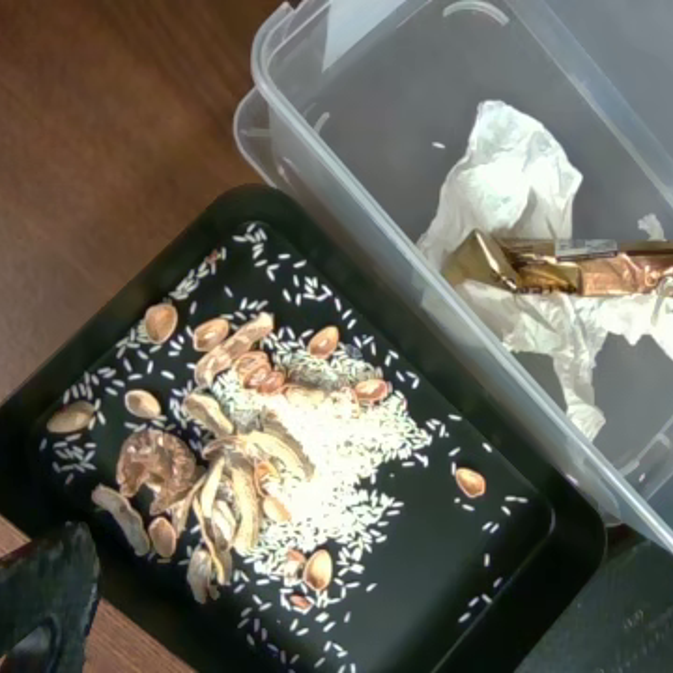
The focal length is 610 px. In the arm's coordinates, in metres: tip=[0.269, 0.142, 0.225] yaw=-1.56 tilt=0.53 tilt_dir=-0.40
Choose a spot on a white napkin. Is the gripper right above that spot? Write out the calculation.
White napkin: pixel (511, 186)
Going straight down, the gripper lands at: (295, 411)
Gap right in the image ≈ 0.113 m
Gap up in the image ≈ 0.123 m
Image right, in the arm's axes = (cos(yaw), sin(yaw)) = (cos(-1.56), sin(-1.56)) = (0.011, -1.000)
Image up, in the arm's axes = (-sin(yaw), cos(yaw)) = (1.000, 0.011)
Move = gap right × image right + gap up × image up = 0.113 × (0.011, -1.000) + 0.123 × (1.000, 0.011) = (0.124, -0.112) m
New position = tip + move = (0.269, 0.142) + (0.124, -0.112) = (0.393, 0.030) m
Length of the move = √(0.124² + (-0.112)²) = 0.167 m
Lined up (within 0.02 m)? 0.167 ≥ 0.02, so no
